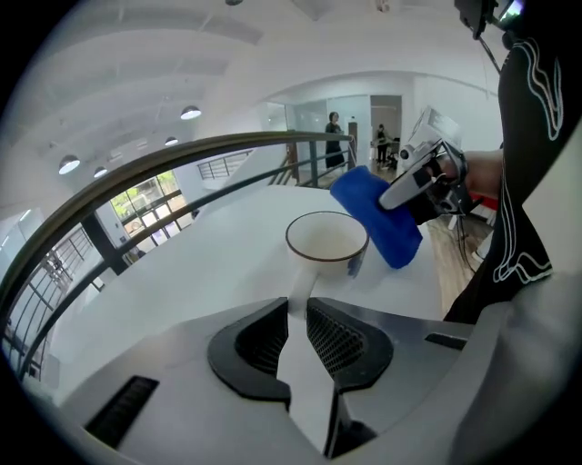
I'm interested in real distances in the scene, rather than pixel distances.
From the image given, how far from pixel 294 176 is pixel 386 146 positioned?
388.3 cm

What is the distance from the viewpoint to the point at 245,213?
0.428 metres

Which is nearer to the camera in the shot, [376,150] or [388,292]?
[388,292]

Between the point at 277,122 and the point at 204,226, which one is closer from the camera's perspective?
the point at 204,226

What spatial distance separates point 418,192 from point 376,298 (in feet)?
0.512

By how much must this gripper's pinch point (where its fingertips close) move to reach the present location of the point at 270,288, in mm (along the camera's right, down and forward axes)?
(-47, 36, 96)

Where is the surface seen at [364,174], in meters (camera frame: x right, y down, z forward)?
(0.093, -0.077, 0.168)

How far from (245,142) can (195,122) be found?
666.3cm

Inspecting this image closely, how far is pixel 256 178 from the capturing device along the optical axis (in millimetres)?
747

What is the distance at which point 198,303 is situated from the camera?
0.613 ft

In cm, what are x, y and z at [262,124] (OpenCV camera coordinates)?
(-100.0, -322.9, 348.9)

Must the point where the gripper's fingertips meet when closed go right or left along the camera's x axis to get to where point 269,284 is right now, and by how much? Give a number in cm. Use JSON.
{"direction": "left", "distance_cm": 5.0}

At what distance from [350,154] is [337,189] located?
9.040 ft

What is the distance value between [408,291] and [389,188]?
158 mm

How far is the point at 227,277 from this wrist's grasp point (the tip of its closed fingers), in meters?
0.180

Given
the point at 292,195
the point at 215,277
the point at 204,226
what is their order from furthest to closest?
the point at 292,195
the point at 204,226
the point at 215,277

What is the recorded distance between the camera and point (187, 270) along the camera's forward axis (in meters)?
0.247

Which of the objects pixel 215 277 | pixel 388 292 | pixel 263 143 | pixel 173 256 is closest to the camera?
pixel 388 292

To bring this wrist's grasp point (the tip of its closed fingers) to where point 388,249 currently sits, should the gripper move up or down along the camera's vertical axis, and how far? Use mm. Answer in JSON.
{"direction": "up", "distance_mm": 28}

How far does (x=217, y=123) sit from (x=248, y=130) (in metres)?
1.536

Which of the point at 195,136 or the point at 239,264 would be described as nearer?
the point at 239,264

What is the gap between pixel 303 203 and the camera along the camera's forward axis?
44.1cm

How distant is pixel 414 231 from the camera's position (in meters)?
0.163

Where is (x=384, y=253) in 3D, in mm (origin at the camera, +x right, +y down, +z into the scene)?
(132, 33, 184)

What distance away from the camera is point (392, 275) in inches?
7.67

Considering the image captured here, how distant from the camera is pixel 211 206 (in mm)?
1884

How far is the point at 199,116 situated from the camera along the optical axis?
3.831 metres
